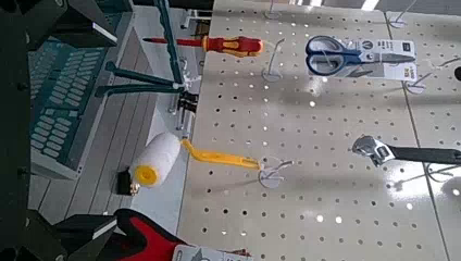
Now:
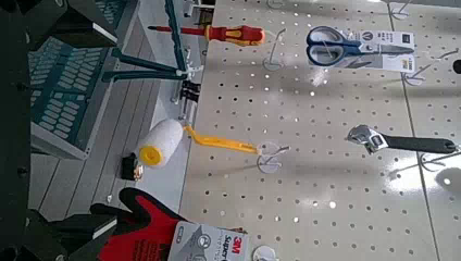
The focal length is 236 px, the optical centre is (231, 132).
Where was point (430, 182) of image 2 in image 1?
[437, 193]
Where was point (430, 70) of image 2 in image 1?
[430, 78]
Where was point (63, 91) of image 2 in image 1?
[55, 107]
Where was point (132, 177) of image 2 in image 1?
[128, 192]
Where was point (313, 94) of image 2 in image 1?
[314, 104]
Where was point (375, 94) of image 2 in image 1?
[377, 103]
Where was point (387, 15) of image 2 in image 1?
[385, 24]
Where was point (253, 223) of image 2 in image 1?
[256, 241]
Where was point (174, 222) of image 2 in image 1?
[172, 245]
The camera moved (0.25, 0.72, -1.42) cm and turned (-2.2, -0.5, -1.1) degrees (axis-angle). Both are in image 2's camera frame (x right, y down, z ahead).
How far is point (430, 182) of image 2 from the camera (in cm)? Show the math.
Match in image 1: (437, 193)
Lens distortion: small
With the camera's turn undone = (437, 193) rotated by (2.2, 0.5, 1.1) degrees = (438, 188)
Disparity in x = 438 - 430 = 8 px, too small to triangulate
Depth ≈ 39.2 cm
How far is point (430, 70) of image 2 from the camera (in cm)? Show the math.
Match in image 1: (430, 78)
Lens distortion: small
With the camera's turn undone = (430, 78) rotated by (2.2, 0.5, 1.1) degrees = (437, 72)
Disparity in x = 437 - 430 = 7 px, too small to triangulate
Depth ≈ 47.5 cm
